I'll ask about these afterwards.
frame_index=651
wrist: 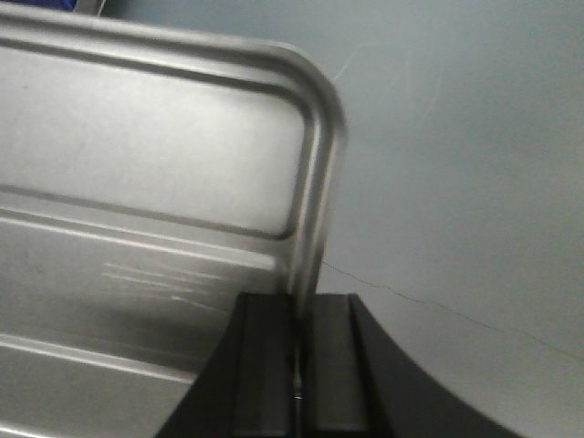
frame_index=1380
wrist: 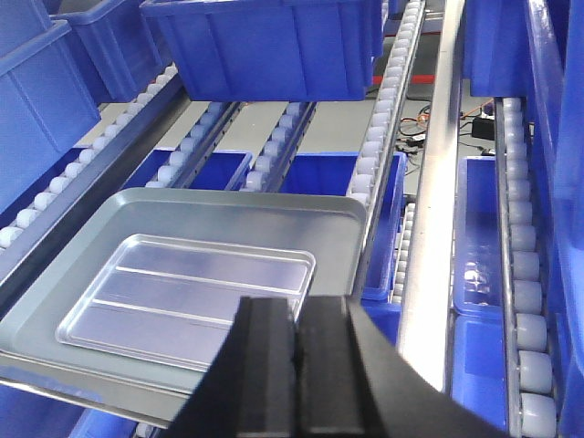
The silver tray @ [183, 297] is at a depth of 46.1 centimeters.
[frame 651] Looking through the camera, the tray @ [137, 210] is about 12.2 centimeters away.
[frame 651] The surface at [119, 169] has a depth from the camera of 12.2 centimeters.
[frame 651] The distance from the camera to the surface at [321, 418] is 7.8 centimeters.
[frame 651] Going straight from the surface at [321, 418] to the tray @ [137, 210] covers 7.4 centimeters.
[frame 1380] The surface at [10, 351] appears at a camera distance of 43.3 centimeters.
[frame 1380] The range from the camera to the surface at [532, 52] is 43.6 centimeters.
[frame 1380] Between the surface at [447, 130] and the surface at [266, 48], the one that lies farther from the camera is the surface at [266, 48].
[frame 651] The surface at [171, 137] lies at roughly 11.9 centimeters from the camera.
